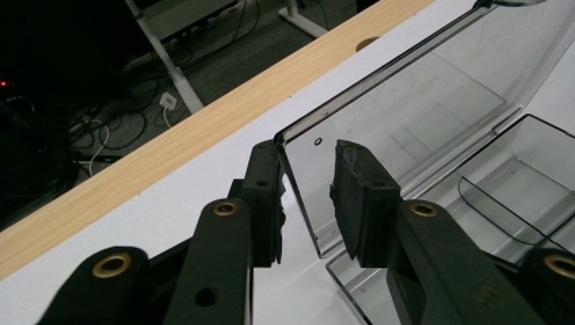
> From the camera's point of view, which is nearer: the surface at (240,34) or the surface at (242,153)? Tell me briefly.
Going with the surface at (242,153).
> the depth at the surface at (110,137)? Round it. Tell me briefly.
1.5 m, roughly.
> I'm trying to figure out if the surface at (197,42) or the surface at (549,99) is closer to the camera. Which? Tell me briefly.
the surface at (549,99)
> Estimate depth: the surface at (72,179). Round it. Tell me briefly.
Close to 1.4 m.
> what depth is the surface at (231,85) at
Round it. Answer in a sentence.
The depth is 1.5 m.
